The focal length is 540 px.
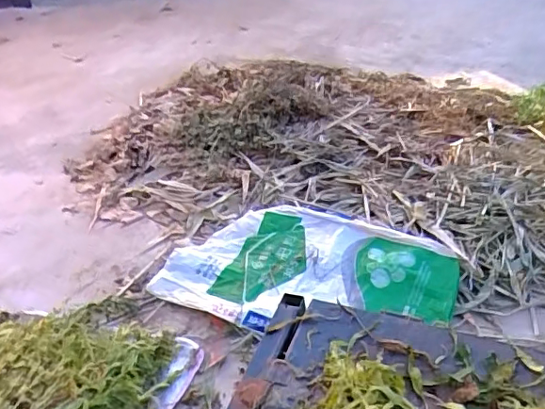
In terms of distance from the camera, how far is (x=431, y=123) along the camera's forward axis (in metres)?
2.70

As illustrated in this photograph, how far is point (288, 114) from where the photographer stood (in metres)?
2.54

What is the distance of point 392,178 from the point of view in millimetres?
2248

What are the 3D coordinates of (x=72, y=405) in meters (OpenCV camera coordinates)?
(-0.436, 0.438, 1.200)

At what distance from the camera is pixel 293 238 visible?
1853 mm

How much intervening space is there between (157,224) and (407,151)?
1.13m

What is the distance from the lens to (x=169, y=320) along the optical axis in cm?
168.9

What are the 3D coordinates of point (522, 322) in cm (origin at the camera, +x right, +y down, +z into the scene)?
(75.5, 35.6, 161.1)

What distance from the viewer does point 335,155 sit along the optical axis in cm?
234.3

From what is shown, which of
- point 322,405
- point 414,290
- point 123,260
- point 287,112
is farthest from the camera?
point 287,112

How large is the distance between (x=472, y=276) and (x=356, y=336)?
96.6cm

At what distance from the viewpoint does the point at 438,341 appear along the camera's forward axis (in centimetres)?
86.5

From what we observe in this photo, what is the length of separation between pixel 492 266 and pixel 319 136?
3.519 feet

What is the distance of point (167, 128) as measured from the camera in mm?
2541

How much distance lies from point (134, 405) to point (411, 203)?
1.23 meters

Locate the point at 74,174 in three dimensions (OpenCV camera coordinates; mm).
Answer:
(-860, -129, 2401)

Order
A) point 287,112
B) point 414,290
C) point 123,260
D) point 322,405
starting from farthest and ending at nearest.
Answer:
point 287,112 → point 123,260 → point 414,290 → point 322,405

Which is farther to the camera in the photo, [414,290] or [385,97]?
[385,97]

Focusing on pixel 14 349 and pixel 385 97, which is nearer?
pixel 14 349

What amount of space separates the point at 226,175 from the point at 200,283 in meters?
0.60

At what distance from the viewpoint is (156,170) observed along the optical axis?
2.32 m

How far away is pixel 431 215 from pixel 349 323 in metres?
1.13
